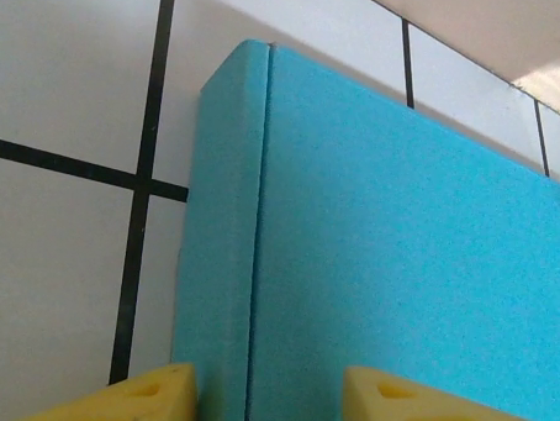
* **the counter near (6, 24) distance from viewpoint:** 11 centimeters
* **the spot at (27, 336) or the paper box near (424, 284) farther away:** The paper box near (424, 284)
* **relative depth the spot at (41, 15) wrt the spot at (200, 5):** -3 centimeters
